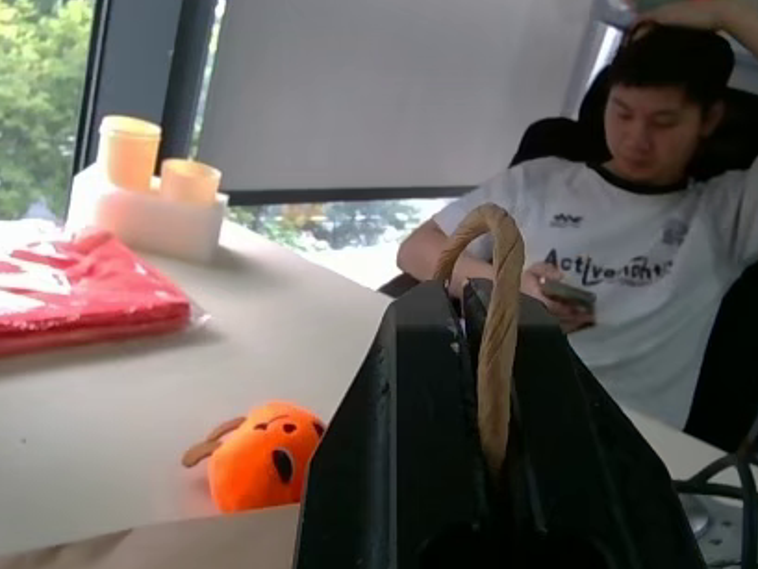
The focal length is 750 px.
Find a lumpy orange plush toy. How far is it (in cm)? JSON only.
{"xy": [260, 453], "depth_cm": 39.7}
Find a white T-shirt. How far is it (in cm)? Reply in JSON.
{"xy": [660, 256], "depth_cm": 103.8}
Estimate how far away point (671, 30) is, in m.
0.94
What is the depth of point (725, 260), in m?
1.04
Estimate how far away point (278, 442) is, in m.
0.40
